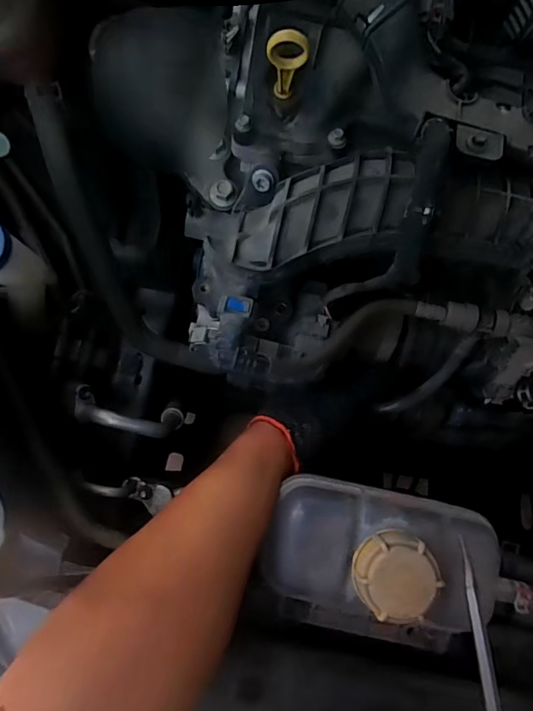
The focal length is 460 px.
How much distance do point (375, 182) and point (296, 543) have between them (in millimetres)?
253

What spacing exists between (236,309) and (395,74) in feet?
0.588

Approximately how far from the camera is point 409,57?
28.8 cm

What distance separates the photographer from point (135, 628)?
236mm

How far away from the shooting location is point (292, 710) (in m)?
0.298

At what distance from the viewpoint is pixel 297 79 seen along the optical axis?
31.9 cm

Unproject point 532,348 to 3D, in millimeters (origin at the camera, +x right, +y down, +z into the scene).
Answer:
(180, -5, 311)

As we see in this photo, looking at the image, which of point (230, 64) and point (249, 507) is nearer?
point (249, 507)

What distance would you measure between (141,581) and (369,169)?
0.292m

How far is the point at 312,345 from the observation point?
13.24 inches

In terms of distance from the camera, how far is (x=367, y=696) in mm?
308

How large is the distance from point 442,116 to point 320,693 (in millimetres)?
385

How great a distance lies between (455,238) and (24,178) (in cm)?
41.3

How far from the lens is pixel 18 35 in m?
0.333

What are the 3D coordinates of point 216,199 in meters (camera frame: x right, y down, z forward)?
(-0.043, -0.134, 0.393)

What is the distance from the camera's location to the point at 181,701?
23.6 centimetres

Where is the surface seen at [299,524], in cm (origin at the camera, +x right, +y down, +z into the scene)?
(2.4, 12.1, 32.7)

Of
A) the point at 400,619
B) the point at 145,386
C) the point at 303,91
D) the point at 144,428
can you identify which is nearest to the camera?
the point at 400,619

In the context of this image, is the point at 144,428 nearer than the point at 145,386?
Yes

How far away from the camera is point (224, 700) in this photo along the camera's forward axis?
303 millimetres

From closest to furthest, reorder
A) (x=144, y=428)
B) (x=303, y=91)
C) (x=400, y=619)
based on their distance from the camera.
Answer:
(x=400, y=619) < (x=303, y=91) < (x=144, y=428)

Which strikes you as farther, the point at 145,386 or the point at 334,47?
the point at 145,386

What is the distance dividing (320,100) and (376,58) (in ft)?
0.161
